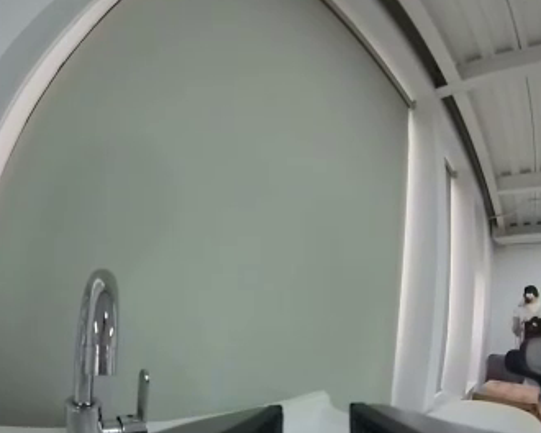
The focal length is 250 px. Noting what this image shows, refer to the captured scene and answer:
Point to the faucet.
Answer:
(94, 361)

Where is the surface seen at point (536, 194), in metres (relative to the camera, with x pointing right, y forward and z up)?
(3.186, 2.068, 0.531)

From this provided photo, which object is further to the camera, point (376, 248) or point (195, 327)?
point (376, 248)

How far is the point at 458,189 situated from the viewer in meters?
1.965

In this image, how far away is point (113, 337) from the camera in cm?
15.5

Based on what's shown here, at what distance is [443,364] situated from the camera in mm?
1410

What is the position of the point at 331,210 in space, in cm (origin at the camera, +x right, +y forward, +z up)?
(20.9, 84.6, 2.4)

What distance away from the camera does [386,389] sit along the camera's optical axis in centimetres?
86.9

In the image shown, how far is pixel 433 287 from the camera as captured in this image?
100.9 cm

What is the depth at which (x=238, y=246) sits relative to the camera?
0.606 meters

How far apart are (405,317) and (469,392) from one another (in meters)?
1.344

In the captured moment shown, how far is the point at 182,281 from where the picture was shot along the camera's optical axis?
50.9cm

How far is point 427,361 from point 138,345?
118.4cm

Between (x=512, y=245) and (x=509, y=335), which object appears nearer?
(x=509, y=335)

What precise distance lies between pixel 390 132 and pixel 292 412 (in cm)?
139.3

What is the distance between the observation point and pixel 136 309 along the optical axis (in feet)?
1.449

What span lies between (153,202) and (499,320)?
147.78 inches

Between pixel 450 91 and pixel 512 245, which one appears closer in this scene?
pixel 450 91
